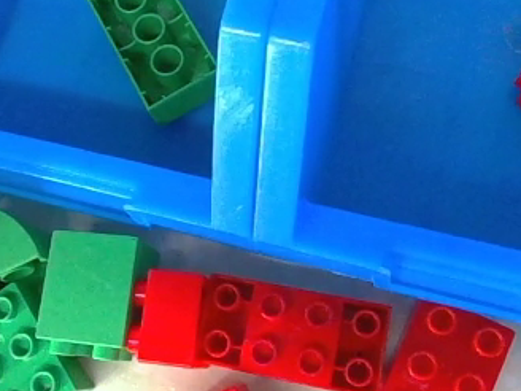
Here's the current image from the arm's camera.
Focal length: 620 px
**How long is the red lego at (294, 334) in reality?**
Approximately 6.3 centimeters

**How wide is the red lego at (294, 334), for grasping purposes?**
Approximately 3.0 centimeters

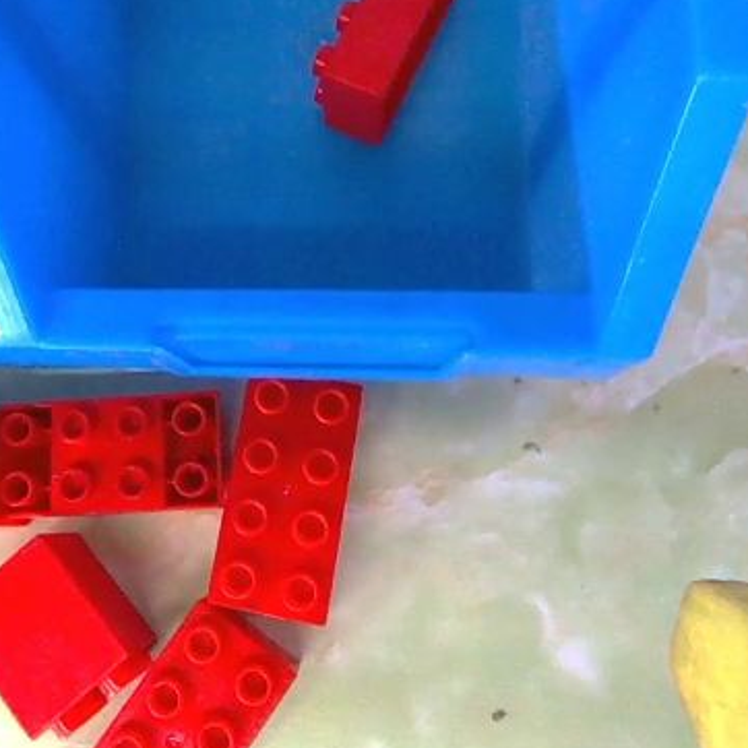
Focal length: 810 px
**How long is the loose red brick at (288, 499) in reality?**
Approximately 6.1 centimeters

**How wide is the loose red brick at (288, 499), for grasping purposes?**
Approximately 3.2 centimeters

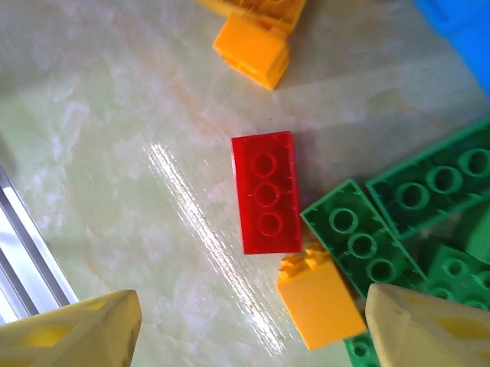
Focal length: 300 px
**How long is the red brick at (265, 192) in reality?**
Approximately 6.4 centimeters

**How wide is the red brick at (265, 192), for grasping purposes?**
Approximately 3.3 centimeters

